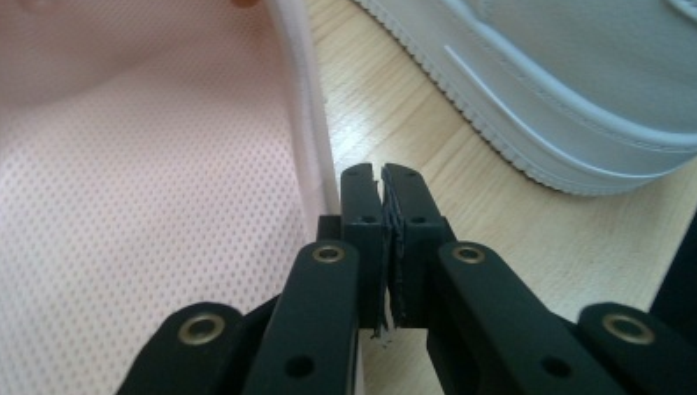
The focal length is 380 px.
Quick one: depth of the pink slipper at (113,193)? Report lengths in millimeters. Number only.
120
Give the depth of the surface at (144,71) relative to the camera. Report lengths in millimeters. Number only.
140
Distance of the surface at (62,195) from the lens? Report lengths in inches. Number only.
4.7
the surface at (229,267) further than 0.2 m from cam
No.
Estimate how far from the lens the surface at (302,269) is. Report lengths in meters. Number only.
0.072
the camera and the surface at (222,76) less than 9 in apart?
Yes.
